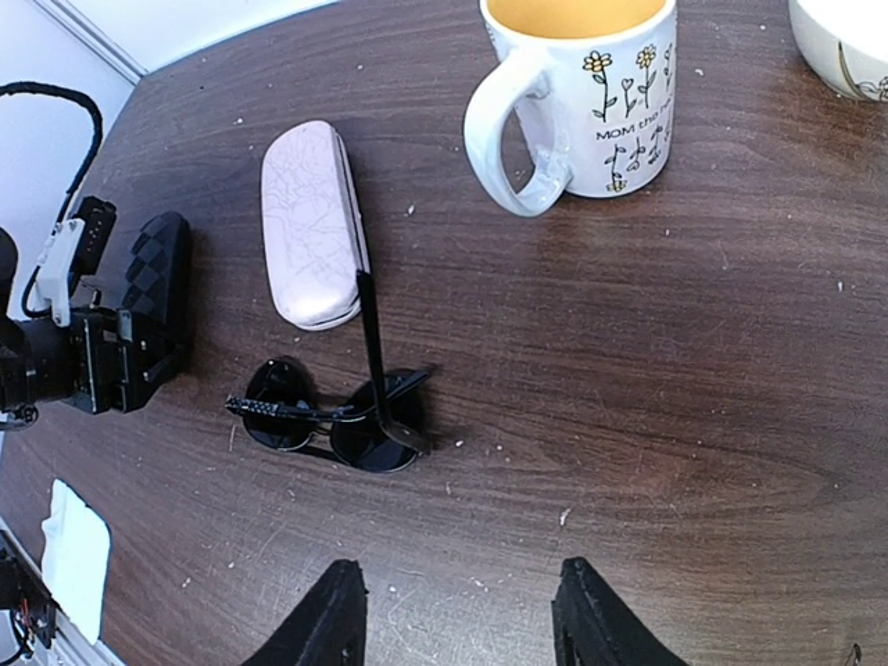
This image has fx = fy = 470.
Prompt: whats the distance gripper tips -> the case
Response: 22.2 cm

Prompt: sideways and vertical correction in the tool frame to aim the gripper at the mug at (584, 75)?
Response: right: 5.2 cm and up: 11.4 cm

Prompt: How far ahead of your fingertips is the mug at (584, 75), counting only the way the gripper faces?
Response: 13.0 cm

